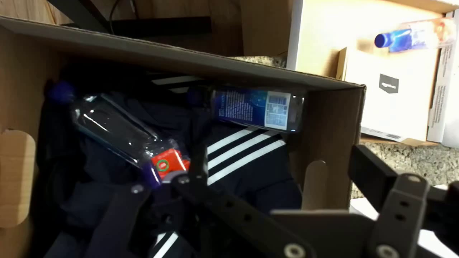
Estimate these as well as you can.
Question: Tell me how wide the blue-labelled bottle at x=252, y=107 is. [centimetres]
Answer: I'd say 5.2 centimetres.

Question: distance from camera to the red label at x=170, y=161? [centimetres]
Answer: It's about 35.5 centimetres away.

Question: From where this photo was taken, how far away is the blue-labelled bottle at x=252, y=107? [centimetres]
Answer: The camera is 36.6 centimetres from the blue-labelled bottle at x=252, y=107.

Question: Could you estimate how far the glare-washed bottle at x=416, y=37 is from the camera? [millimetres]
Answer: About 591 millimetres.

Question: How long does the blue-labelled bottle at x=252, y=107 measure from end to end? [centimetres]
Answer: My estimate is 17.1 centimetres.

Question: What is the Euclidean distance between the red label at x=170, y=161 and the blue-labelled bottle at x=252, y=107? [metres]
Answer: Approximately 0.134 metres.

